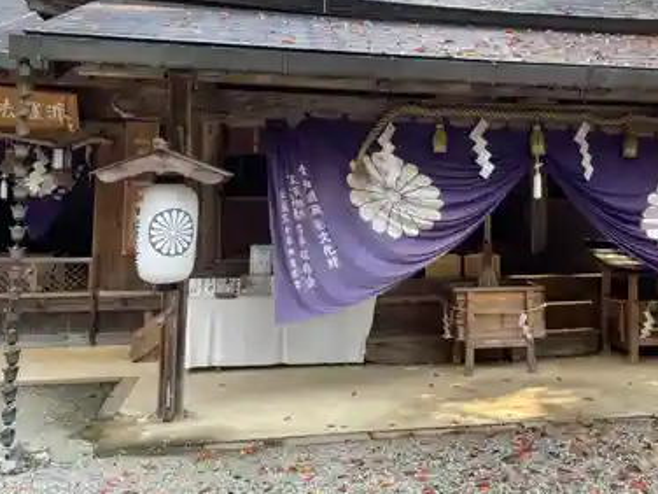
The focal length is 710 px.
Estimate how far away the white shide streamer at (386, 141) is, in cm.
588.3
